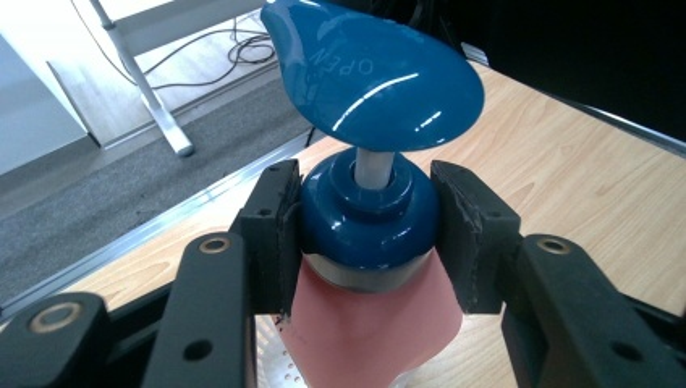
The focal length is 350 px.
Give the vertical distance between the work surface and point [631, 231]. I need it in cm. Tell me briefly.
Relative to the work surface, the height of point [631, 231] is 0.0 centimetres.
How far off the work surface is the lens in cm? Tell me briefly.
The camera is 30.6 centimetres above the work surface.
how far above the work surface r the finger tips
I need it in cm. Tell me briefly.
To bring its tips level with the work surface, the hand must descend 22.4 centimetres.
